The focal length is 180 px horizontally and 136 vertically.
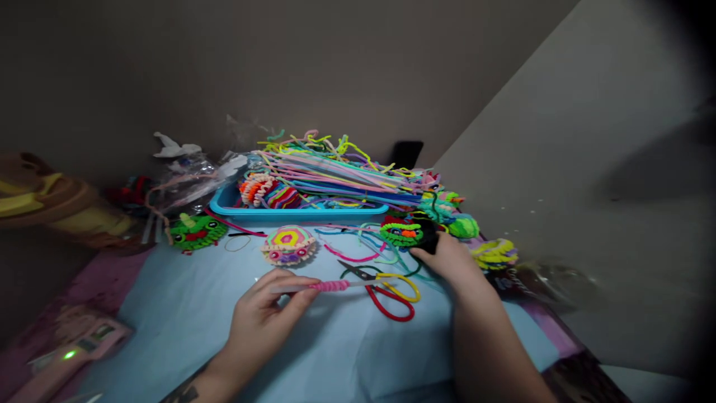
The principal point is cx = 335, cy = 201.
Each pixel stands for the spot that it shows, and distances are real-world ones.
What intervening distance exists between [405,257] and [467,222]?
0.175m

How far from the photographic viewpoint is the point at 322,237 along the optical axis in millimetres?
382

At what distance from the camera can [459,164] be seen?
1.654ft

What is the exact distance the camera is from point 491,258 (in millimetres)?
347

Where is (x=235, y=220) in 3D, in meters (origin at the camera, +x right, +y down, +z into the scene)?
(-0.220, 0.056, 0.387)

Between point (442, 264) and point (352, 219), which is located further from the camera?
point (352, 219)

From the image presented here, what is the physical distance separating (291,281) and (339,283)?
5.9 centimetres

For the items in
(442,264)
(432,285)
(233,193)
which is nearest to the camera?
(442,264)

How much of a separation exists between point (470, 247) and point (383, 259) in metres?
0.237

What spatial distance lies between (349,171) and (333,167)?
38 mm

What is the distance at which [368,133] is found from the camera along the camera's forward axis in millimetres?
1142

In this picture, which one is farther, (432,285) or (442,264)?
(432,285)

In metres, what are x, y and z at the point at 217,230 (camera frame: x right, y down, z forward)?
(-0.228, 0.074, 0.340)

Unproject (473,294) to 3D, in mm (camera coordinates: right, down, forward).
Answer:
(190, 170, 242)

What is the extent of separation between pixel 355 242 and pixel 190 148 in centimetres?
50.9

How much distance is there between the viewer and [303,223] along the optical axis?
1.330 ft

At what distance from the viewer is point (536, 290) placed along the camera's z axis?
26.9 cm

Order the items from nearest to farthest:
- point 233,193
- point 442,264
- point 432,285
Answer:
point 442,264
point 432,285
point 233,193

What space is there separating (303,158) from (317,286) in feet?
1.141

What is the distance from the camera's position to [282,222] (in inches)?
15.62

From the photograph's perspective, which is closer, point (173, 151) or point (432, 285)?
point (432, 285)

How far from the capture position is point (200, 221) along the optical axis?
32.6 cm

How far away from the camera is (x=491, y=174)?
0.462 metres
